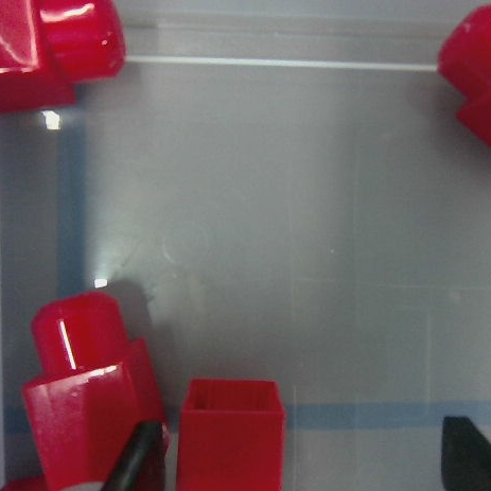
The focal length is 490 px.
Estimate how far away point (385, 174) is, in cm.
18.5
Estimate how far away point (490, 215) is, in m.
0.189
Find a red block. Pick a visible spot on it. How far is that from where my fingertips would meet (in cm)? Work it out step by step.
Where the fingertips would meet: at (299, 432), depth: about 16.0 cm
Red block: at (231, 430), depth: about 14.4 cm
Forward = object depth - fingertip depth = 14.4 - 16.0 = -1.6 cm
Right of the fingertips: about -2.1 cm
Down from the fingertips: about -0.7 cm
Distance = sqrt(forward^2 + right^2 + down^2) = sqrt((-1.6)^2 + (-2.1)^2 + (-0.7)^2) = 2.7 cm
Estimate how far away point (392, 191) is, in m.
0.186
